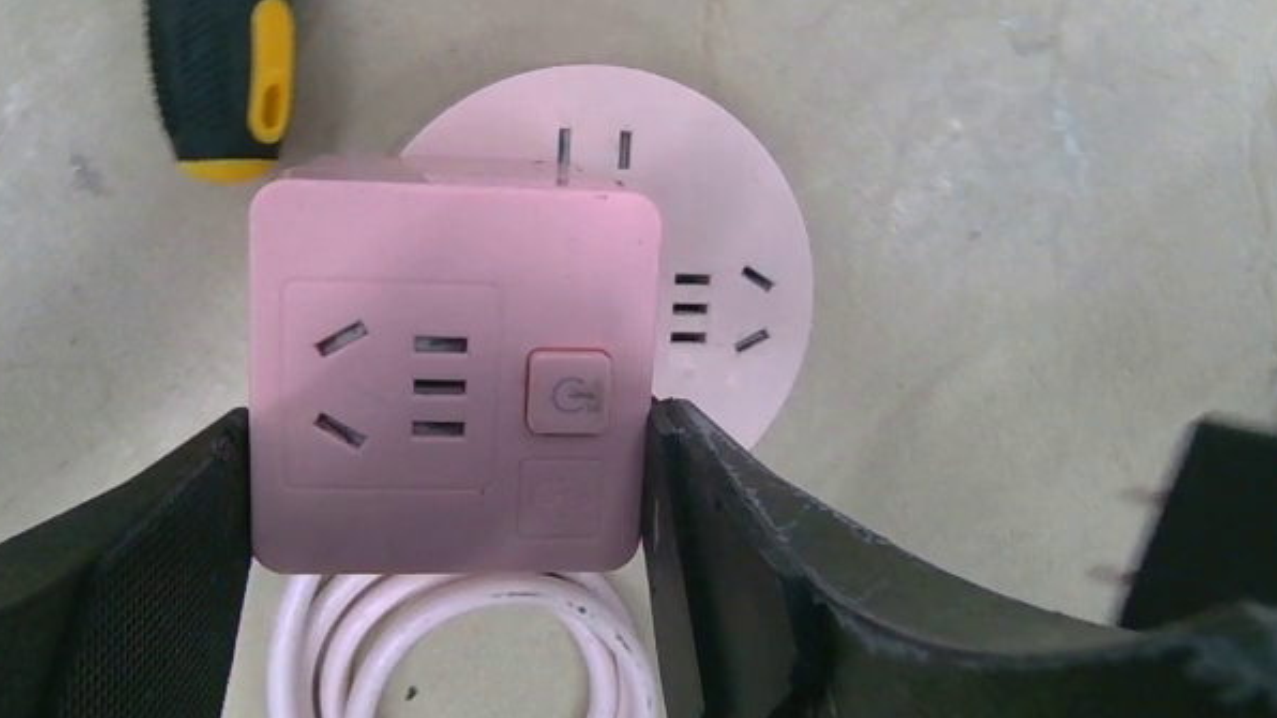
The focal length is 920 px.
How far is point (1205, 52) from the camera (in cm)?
22.9
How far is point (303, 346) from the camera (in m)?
0.129
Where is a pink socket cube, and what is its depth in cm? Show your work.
Position in the image: (453, 277)
Edges: (251, 365), (652, 365)
Apparent span = 652 - 251 = 401 px
Physical span ≈ 5.7 cm
Depth = focal length × physical span / apparent span = 920 × 5.7 / 401 = 13.1 cm
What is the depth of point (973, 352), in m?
0.237
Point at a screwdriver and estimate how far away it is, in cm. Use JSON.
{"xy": [219, 7], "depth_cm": 17.6}
